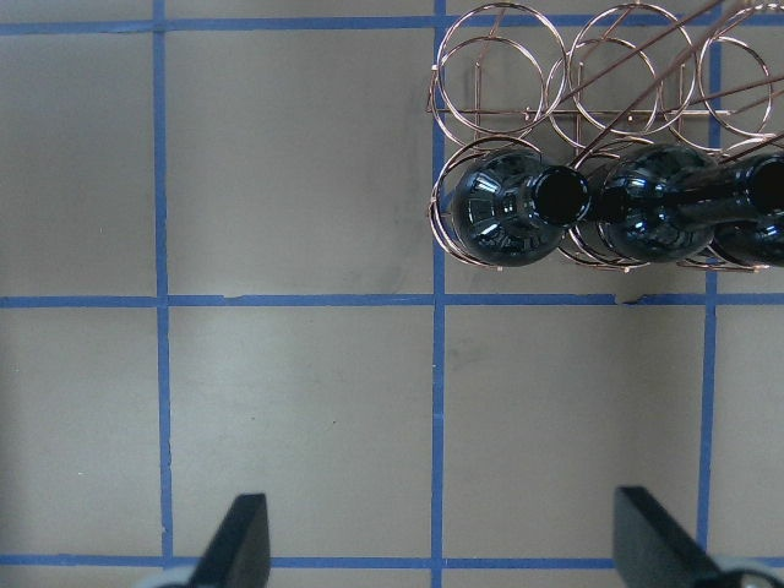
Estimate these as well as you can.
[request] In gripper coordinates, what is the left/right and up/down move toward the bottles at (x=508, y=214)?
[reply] Right by 4.8 cm, then up by 8.7 cm.
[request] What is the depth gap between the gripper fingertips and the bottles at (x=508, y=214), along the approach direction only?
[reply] 14.6 cm.
